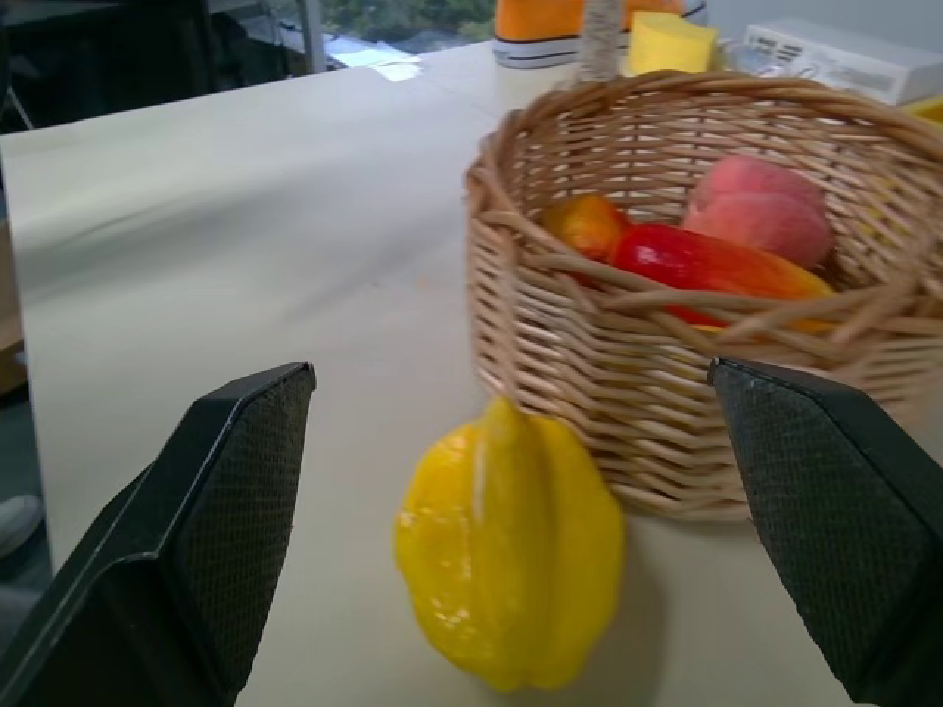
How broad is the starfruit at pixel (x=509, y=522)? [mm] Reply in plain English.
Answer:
Measured across, the starfruit at pixel (x=509, y=522) comes to 71 mm.
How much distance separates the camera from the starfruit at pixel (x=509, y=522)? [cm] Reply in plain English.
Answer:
The starfruit at pixel (x=509, y=522) is at a depth of 16.5 cm.
